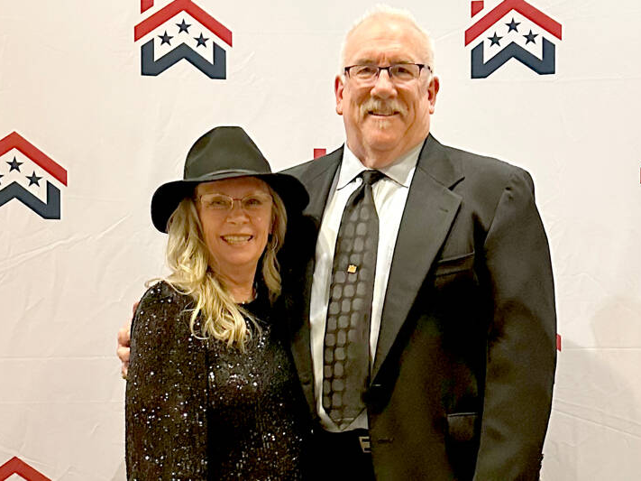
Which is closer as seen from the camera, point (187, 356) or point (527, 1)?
point (187, 356)

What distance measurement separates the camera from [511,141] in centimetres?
201

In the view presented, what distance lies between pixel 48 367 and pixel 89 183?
0.45 m

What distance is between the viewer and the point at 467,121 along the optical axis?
2.02 m

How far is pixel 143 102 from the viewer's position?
6.67 ft

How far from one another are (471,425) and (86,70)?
123 cm

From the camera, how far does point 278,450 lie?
58.7 inches

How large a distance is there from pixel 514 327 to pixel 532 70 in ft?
2.66

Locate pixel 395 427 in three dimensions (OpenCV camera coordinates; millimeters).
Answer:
(132, 329, 1484)

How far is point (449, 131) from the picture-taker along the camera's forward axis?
2028mm

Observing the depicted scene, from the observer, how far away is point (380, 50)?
5.20ft

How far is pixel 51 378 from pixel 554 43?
144cm

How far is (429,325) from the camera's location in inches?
58.7

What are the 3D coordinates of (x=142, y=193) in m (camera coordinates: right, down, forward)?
(-0.43, -0.11, 2.04)

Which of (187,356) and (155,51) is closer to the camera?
(187,356)

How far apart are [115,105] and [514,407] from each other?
3.87 ft

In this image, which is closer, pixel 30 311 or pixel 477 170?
pixel 477 170

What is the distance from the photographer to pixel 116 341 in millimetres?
2054

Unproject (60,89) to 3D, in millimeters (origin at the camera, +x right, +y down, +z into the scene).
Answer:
(-618, -359, 2021)

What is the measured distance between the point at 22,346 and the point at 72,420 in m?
0.21

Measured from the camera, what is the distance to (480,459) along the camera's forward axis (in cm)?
146
